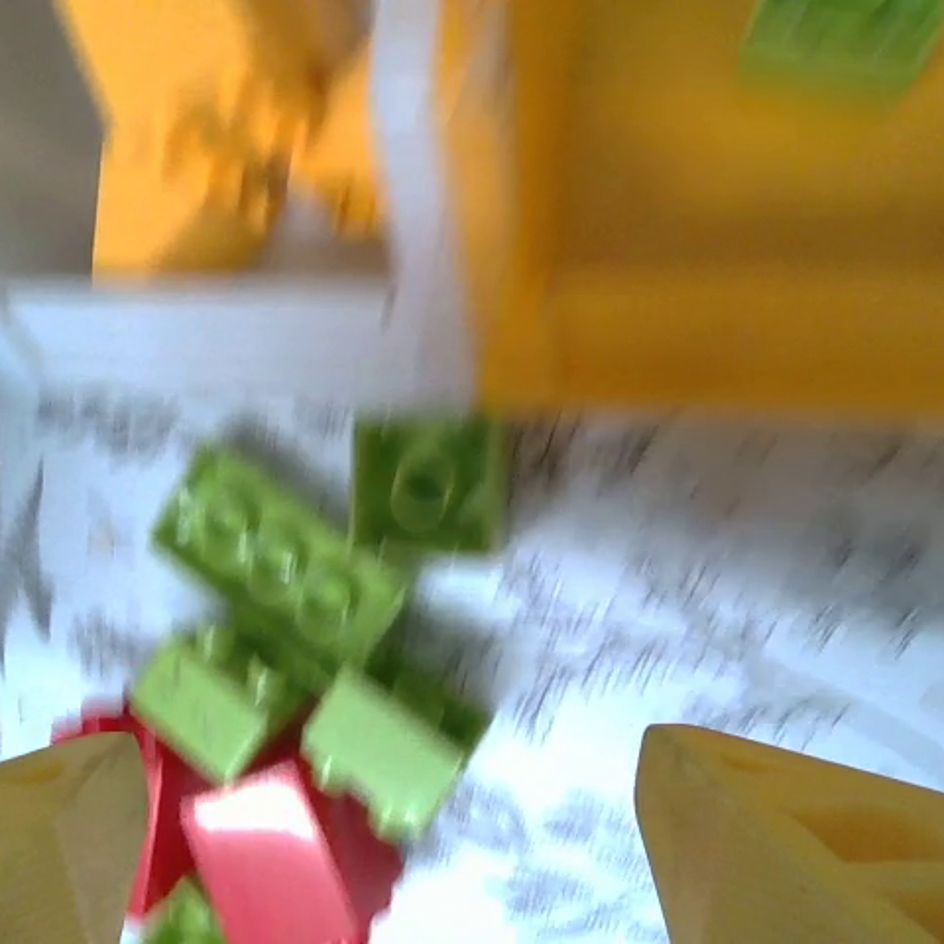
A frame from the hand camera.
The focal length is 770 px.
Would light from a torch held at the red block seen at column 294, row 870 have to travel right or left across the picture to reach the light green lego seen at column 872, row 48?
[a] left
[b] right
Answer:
[b]
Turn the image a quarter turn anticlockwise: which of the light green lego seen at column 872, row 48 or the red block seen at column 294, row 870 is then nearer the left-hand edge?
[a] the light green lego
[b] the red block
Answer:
[a]
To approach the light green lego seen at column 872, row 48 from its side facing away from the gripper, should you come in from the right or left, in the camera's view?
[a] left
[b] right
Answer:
[b]
